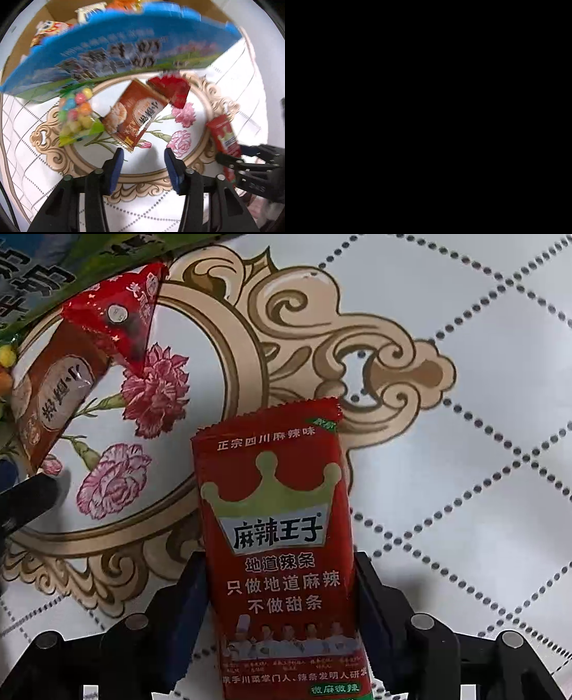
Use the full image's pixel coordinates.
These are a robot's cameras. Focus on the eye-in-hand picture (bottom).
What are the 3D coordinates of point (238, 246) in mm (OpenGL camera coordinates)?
(-22, 109, -131)

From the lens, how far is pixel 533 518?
0.313ft

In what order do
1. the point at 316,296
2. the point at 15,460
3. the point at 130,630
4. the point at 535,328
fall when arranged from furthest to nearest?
the point at 15,460, the point at 316,296, the point at 535,328, the point at 130,630

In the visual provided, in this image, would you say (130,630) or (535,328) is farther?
(535,328)

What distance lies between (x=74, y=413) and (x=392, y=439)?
6.34 inches

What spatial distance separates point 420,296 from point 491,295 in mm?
30

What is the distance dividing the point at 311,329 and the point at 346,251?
4.0cm

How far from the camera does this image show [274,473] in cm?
9.9

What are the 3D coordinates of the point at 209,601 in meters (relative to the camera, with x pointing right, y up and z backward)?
(-0.025, -0.043, -0.096)

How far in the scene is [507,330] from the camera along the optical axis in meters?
0.093

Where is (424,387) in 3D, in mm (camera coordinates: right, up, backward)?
(53, 30, -112)

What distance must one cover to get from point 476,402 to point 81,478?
183 millimetres

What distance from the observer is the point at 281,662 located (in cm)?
8.5

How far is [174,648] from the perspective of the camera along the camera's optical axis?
65mm

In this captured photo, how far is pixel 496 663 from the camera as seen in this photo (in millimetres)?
53

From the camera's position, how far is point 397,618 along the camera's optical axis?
7.3 cm

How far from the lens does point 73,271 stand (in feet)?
0.406

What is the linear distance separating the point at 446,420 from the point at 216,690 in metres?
0.145

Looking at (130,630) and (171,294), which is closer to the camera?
(130,630)

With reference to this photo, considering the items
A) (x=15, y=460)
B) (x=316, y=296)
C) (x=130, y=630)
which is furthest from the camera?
(x=15, y=460)

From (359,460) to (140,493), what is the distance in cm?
9.5

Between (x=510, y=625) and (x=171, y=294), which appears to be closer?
(x=510, y=625)

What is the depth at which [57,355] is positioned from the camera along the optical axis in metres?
0.143
